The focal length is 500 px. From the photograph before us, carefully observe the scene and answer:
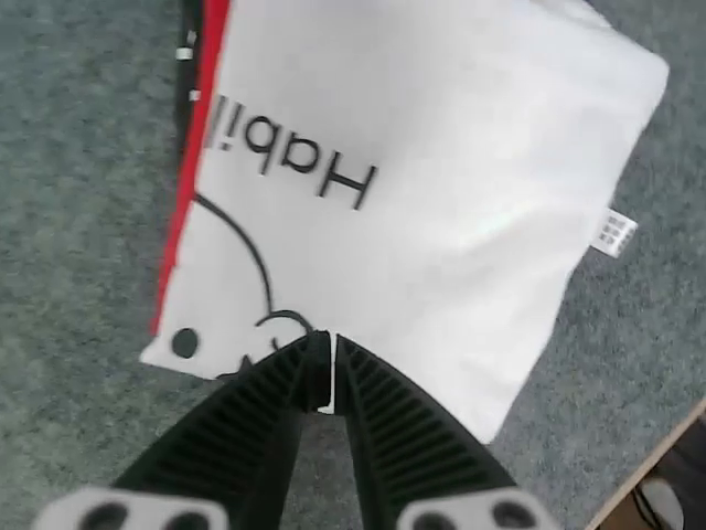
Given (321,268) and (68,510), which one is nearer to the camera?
(68,510)

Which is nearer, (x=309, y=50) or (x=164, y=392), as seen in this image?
(x=309, y=50)

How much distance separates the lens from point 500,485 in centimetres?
8.2

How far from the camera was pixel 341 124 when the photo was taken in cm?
21.4

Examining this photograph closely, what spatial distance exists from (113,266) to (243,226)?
0.081 m

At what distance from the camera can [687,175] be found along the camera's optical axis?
23.9 cm

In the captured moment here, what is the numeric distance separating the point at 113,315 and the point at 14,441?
0.303 ft

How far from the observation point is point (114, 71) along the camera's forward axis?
238mm

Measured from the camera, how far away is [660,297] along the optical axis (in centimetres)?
24.7

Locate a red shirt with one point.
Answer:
(204, 99)

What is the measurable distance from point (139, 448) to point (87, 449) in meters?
0.028

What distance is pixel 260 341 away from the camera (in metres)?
0.233

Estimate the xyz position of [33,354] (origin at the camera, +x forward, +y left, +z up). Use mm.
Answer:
(261, 172, -47)

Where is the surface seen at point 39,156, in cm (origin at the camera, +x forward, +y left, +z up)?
(24.6, 16.0, 5.4)

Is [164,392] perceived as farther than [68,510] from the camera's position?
Yes

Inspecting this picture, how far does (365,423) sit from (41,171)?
231 mm

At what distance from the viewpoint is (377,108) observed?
0.698 ft

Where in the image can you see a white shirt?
(442, 187)

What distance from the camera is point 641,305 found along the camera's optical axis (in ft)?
0.811
